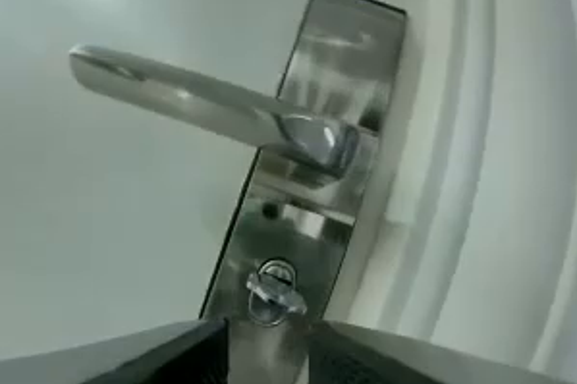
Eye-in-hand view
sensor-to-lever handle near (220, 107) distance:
11.2 centimeters.
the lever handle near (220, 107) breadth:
2.2 centimeters.
